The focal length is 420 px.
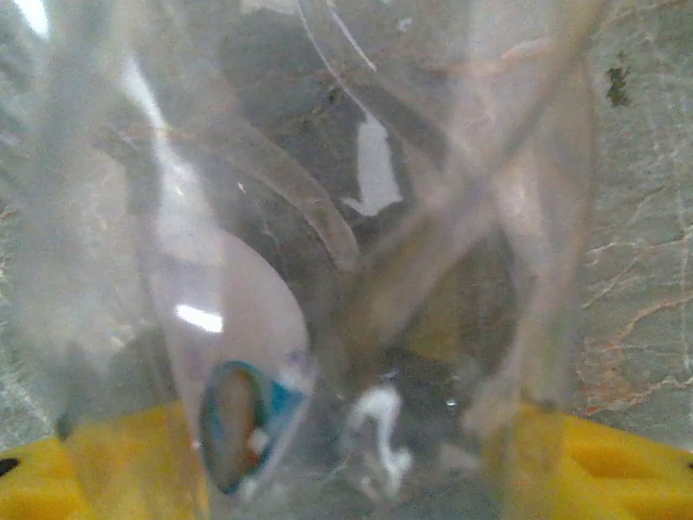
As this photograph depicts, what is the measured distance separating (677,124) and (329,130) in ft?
0.190

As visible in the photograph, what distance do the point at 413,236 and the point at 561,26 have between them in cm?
4.0

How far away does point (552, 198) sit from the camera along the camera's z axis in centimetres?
7.3

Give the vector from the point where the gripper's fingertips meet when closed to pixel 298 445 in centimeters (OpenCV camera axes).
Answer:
(-1.1, 0.3, -0.8)

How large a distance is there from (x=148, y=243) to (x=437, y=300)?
5.4cm

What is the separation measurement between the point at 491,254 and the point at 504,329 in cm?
1.5

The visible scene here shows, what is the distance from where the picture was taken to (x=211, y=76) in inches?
2.68

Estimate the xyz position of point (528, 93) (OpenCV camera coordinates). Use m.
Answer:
(0.029, -0.026, 0.068)

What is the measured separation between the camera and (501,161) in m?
0.072

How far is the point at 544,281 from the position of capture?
7.4 cm

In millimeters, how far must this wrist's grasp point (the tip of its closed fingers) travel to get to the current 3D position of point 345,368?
19

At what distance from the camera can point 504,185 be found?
7.2cm

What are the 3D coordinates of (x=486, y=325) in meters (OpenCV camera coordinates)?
(0.024, 0.012, 0.076)

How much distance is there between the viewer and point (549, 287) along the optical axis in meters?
0.075

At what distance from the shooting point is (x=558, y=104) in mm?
69

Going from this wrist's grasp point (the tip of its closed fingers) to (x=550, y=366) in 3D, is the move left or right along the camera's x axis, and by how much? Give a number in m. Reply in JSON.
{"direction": "right", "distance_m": 0.037}

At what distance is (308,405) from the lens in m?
0.083

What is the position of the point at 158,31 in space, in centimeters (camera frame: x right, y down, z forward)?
(-3.0, -3.5, 6.6)

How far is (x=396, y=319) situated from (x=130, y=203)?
52 millimetres

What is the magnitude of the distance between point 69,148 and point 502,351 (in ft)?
0.279

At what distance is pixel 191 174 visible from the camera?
74 mm
